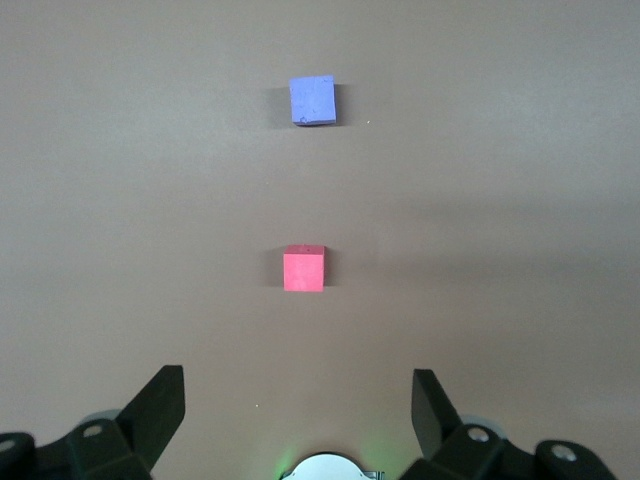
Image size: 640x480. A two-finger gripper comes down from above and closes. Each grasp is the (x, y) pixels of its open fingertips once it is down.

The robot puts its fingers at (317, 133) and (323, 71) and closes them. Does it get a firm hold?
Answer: Yes

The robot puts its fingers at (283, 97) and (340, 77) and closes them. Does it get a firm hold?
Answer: Yes

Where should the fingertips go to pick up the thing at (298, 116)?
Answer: [[286, 104], [341, 100]]

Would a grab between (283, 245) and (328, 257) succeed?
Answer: Yes

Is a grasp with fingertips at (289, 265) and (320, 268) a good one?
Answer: No

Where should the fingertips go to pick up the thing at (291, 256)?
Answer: [[279, 266], [330, 267]]

